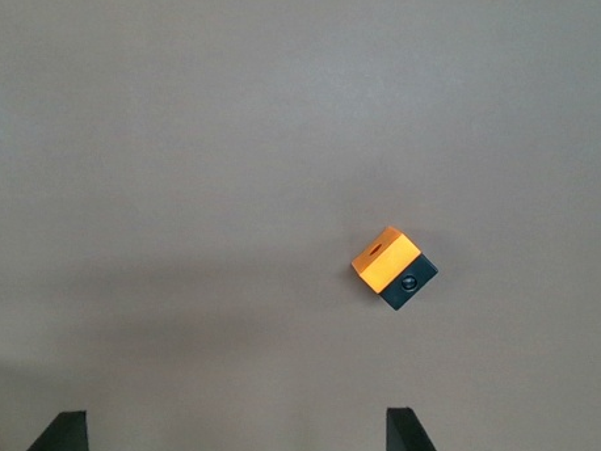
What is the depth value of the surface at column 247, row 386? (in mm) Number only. 692
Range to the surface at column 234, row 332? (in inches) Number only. 26.9
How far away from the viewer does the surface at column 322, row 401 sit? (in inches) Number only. 27.5
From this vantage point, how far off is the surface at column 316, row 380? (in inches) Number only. 27.4
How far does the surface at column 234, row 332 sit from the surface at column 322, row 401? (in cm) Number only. 15.6
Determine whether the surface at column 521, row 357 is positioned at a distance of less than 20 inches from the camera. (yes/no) no
